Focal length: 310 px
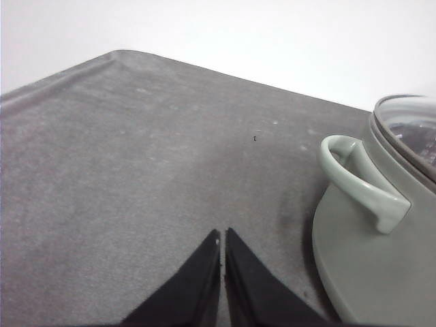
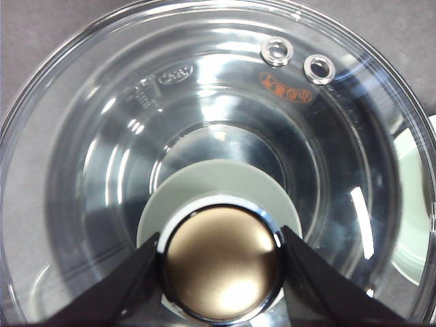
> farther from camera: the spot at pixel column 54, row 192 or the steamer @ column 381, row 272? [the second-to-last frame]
spot at pixel column 54, row 192
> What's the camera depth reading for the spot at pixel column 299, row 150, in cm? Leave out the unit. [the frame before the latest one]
47.9
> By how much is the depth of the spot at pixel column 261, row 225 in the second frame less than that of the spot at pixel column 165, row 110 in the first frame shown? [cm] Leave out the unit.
39.2
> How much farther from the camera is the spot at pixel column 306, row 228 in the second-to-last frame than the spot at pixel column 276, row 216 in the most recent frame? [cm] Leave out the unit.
19.5
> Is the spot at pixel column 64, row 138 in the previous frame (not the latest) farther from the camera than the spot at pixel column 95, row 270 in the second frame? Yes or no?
yes
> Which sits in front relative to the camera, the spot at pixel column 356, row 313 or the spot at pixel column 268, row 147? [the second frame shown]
spot at pixel column 356, row 313
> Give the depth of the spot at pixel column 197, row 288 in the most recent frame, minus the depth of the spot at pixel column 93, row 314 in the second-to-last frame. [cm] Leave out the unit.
-12.8
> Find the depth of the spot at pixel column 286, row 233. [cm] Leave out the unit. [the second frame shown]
11.0
